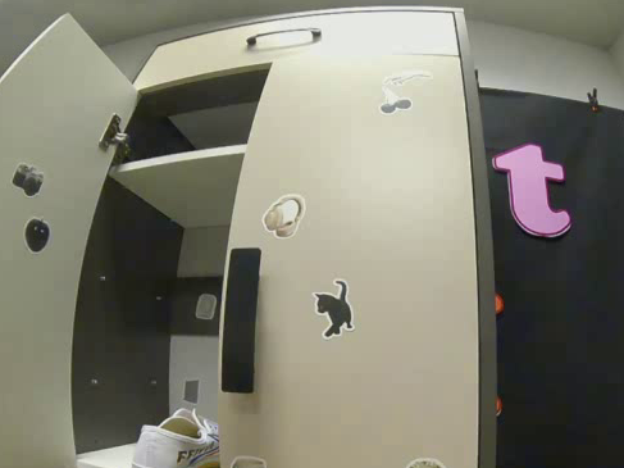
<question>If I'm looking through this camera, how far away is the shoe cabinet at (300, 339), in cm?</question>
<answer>About 38.0 cm.</answer>
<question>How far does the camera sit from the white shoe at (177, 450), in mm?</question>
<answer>Estimated at 396 mm.</answer>
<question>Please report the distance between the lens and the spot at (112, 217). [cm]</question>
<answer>About 59.3 cm from the camera.</answer>
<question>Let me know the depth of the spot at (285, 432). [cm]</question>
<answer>That's 34.7 cm.</answer>
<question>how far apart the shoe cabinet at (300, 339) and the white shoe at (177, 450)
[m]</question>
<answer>Around 0.222 m.</answer>
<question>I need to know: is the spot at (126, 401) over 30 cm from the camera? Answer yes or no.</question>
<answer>Yes.</answer>
